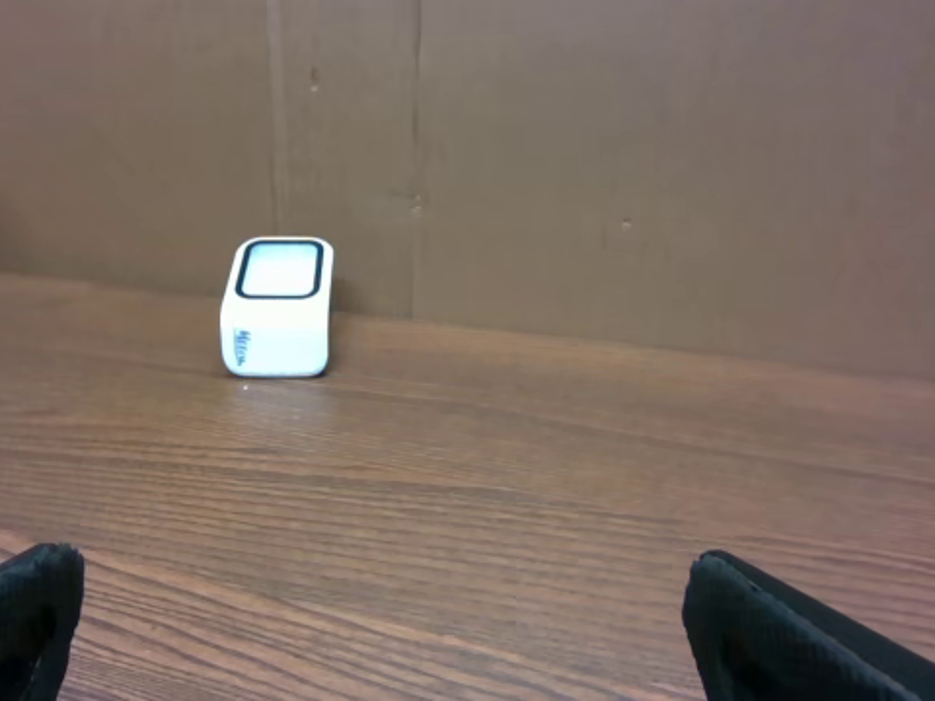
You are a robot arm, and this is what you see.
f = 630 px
Tell me if the small white box-shaped plastic scanner at pixel (277, 300) would slide into a 0.14 m opening without touching the sides. (yes/no)
Yes
